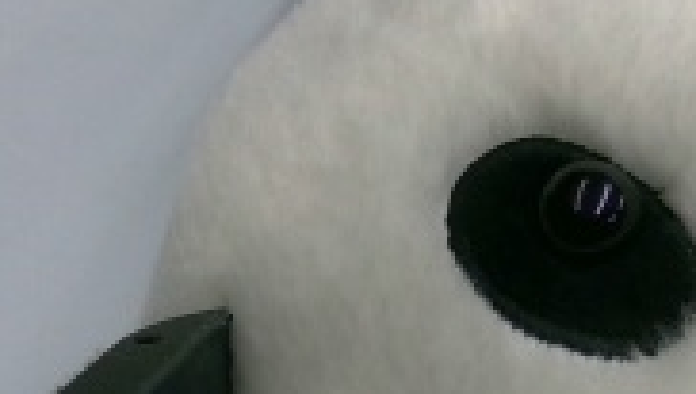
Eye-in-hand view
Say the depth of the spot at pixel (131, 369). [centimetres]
8.1
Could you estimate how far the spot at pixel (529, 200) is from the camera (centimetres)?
8.4
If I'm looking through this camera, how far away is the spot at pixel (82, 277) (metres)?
0.194
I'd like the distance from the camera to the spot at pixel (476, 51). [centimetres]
8.6
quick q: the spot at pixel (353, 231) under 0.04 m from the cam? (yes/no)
no
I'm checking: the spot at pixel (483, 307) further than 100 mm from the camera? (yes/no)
no
